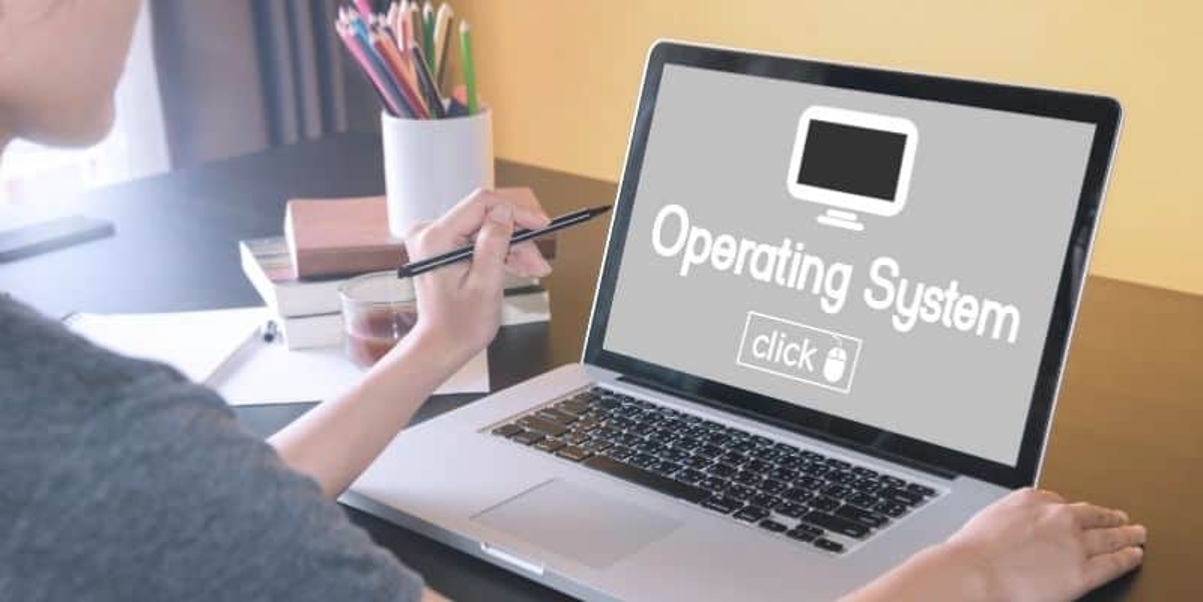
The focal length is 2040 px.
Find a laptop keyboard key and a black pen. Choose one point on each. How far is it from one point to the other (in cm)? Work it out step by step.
Laptop keyboard key: pixel (647, 479), depth: about 121.6 cm
Black pen: pixel (513, 241), depth: about 136.2 cm
Gap in the image plane: about 17.0 cm
Depth gap = 136.2 - 121.6 = 14.6 cm
Total distance = sqrt(gap in the image plane^2 + depth gap^2) = sqrt(17.0^2 + 14.6^2) = 22.4 cm
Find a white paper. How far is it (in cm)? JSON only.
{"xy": [312, 375], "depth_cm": 139.4}
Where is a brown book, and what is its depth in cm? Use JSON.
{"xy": [348, 238], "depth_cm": 149.6}
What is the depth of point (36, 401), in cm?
91.9
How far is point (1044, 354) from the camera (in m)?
1.201
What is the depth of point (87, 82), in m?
1.034
